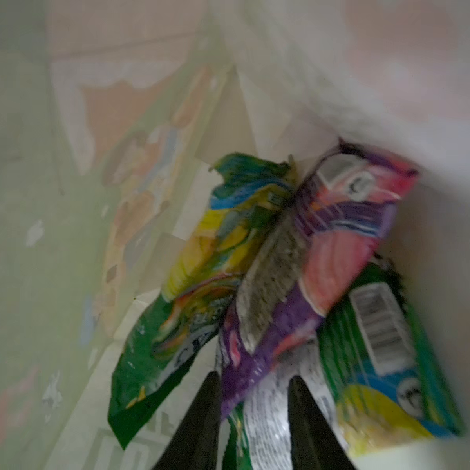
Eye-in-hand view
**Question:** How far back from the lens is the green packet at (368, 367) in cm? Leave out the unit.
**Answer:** 11.1

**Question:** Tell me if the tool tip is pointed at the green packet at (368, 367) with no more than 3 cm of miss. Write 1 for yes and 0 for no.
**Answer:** 0

